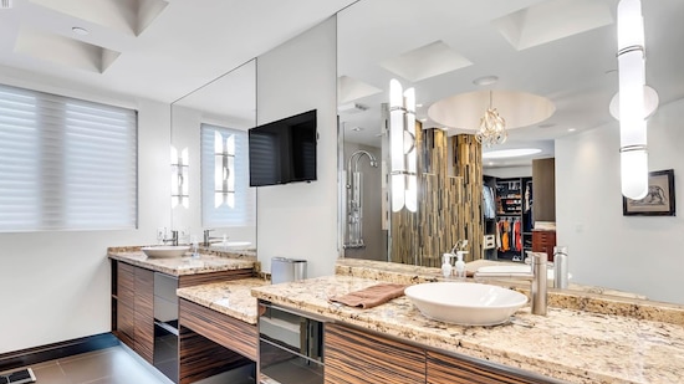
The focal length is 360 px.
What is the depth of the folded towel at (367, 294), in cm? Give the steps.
Edges: (340, 304), (405, 285)
Real size ≈ 29.7 cm
Size in the image = √((405 - 340)² + (304 - 285)²) = 68 px
Distance from the camera = focal length × real size / size in the image = 360 × 29.7 / 68 = 157.2 cm
